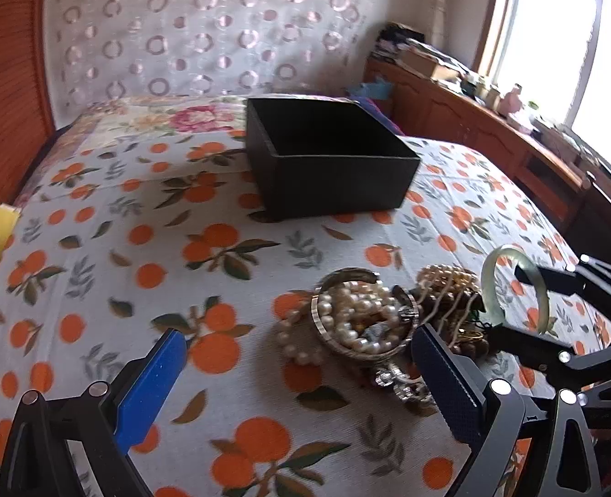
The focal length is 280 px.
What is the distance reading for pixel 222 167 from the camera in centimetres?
25.8

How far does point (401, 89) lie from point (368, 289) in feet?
6.42

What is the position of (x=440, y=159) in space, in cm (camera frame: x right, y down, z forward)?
(19.7, -12.9, 36.3)

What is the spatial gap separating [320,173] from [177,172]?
0.468 feet

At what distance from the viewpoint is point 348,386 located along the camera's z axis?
138 millimetres

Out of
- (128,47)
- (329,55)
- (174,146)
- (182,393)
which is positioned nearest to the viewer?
(182,393)

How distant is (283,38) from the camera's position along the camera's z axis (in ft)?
5.21

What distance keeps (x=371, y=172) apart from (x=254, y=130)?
0.10m

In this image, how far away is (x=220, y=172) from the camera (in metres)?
0.25

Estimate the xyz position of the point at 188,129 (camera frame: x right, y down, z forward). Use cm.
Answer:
(-42.6, -43.6, 89.8)

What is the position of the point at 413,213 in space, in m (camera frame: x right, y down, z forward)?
(0.104, -0.034, 0.256)

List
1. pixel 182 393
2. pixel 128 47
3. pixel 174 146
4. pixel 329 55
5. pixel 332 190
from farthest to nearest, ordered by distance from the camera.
pixel 329 55, pixel 128 47, pixel 174 146, pixel 332 190, pixel 182 393

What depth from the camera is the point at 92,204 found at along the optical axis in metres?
0.20

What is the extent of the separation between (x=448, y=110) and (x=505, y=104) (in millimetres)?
365

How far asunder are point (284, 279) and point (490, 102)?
1.84m

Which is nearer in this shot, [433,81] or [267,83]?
[433,81]

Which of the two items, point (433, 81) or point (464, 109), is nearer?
point (464, 109)

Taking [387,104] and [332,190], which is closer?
[332,190]

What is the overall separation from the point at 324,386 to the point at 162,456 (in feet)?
0.30

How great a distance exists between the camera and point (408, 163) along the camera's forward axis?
0.21 metres

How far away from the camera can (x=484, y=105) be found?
132.2 cm

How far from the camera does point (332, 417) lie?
12.5 cm

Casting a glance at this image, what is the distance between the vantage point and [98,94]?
4.454 feet
